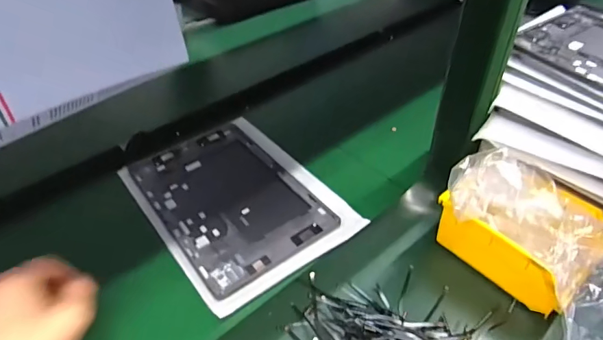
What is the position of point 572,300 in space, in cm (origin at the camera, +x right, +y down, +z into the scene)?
(23.7, 11.4, 36.8)

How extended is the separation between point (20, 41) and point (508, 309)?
54.7 centimetres

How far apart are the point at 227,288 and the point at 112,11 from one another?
32.9 centimetres

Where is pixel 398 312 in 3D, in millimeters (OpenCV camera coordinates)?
(94, 138, 406)

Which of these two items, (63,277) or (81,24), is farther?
(81,24)

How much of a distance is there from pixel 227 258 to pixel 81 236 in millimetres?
181

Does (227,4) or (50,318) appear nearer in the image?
(50,318)

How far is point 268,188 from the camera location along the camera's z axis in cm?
54.3

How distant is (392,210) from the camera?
19.95 inches

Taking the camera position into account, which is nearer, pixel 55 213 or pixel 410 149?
pixel 55 213

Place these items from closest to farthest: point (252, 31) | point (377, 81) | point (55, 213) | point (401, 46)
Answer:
1. point (55, 213)
2. point (377, 81)
3. point (401, 46)
4. point (252, 31)

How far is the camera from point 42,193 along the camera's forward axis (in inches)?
20.55

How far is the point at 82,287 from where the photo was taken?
37.6 centimetres

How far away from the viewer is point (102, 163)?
1.871 ft

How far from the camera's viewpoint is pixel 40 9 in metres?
0.42

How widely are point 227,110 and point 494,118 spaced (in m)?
0.40

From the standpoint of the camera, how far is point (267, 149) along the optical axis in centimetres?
59.9

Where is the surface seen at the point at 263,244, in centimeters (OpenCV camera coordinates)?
(-4.3, 8.4, 47.3)

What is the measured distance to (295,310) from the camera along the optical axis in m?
0.40

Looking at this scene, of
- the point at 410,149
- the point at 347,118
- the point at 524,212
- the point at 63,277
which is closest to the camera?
the point at 63,277

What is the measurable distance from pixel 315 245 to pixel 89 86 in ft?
1.04

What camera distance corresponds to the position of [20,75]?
42.8 centimetres

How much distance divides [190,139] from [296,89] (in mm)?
209
